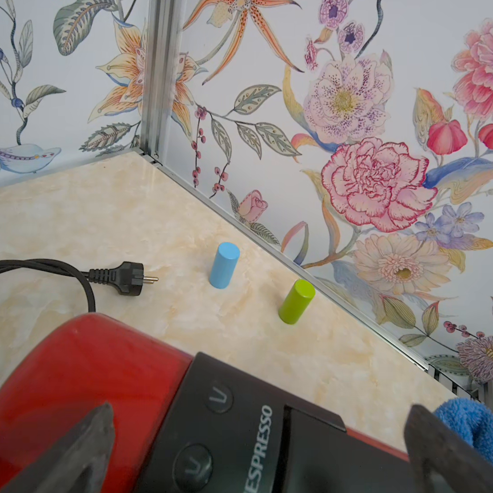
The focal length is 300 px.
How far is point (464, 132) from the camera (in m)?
0.366
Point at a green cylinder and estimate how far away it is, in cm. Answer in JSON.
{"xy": [301, 293], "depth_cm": 38.4}
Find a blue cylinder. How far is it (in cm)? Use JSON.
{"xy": [227, 254], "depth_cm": 38.0}
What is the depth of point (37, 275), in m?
0.336
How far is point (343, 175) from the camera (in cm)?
46.1
